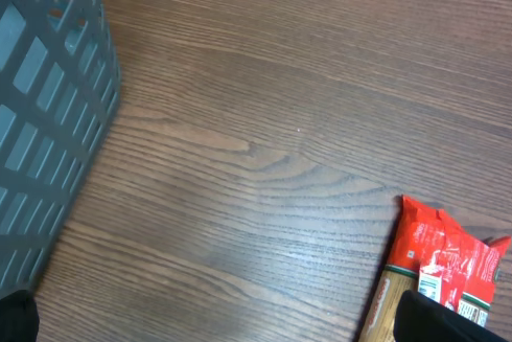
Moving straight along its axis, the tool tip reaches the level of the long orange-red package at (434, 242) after 6.2 in.
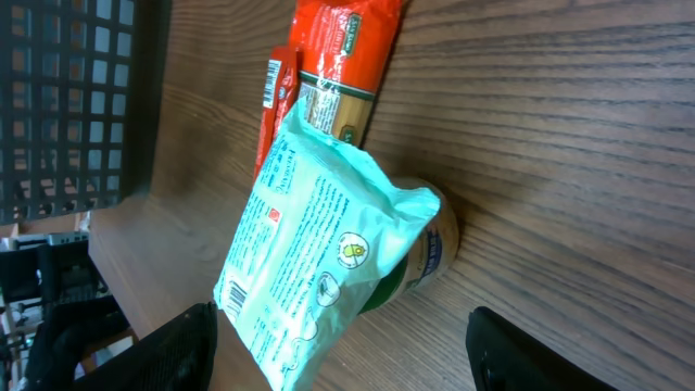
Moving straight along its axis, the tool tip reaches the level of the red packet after 6.8 in.
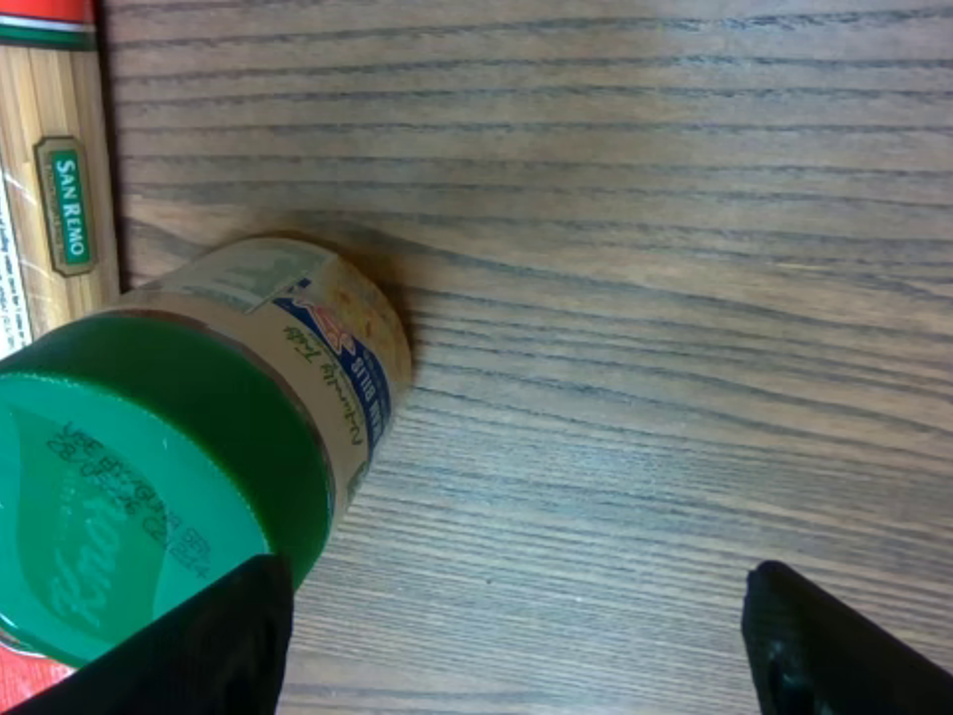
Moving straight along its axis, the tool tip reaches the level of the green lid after 0.4 in.
